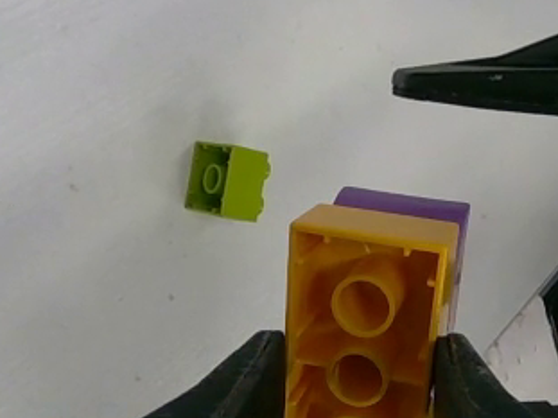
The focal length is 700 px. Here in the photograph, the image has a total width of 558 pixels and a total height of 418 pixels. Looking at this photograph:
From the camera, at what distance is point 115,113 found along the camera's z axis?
1.007ft

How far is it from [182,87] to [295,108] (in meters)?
0.06

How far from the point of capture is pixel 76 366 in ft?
1.01

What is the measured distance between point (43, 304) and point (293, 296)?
185 mm

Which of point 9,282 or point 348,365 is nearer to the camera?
point 348,365

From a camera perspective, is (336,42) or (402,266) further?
(336,42)

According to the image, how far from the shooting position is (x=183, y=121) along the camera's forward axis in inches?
12.83

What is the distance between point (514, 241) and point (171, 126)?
28.0cm

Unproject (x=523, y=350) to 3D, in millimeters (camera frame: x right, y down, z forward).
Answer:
(187, 108, 513)

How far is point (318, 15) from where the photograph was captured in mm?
363

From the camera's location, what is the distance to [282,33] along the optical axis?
35.2 centimetres

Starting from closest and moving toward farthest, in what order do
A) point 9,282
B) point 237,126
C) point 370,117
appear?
point 9,282, point 237,126, point 370,117

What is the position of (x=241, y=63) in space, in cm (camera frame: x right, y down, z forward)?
(-1.6, -6.7, 34.0)

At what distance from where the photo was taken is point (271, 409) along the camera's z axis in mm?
129

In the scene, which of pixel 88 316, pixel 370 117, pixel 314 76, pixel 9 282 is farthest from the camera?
pixel 370 117

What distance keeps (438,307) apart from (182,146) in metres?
0.21

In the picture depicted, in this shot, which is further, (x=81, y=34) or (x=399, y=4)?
(x=399, y=4)

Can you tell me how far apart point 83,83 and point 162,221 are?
67 mm

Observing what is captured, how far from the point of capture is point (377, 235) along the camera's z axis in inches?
5.25

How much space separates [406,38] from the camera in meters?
0.40

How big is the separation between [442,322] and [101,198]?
7.89 inches

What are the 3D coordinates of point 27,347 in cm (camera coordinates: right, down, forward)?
(-10.1, 5.6, 29.6)

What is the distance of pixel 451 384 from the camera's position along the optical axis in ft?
0.36
